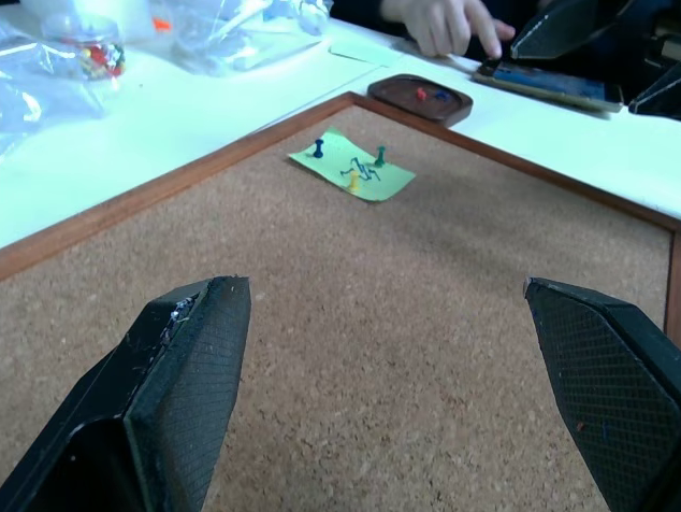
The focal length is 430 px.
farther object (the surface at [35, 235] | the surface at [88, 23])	the surface at [88, 23]
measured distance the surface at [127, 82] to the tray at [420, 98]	11 inches
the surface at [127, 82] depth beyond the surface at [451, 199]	4 inches
